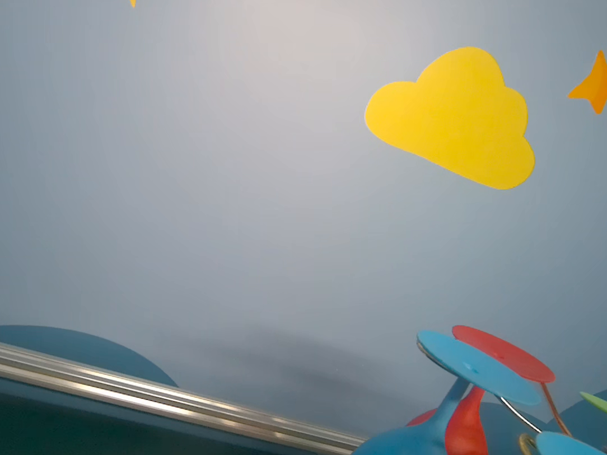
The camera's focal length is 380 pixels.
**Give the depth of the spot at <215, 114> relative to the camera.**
approx. 18 in

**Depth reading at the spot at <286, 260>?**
approx. 21 in

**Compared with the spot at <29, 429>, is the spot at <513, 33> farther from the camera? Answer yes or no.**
yes

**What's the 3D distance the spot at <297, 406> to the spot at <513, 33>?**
approx. 22 in

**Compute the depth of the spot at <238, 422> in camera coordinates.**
approx. 21 in

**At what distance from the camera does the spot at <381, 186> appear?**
approx. 21 in

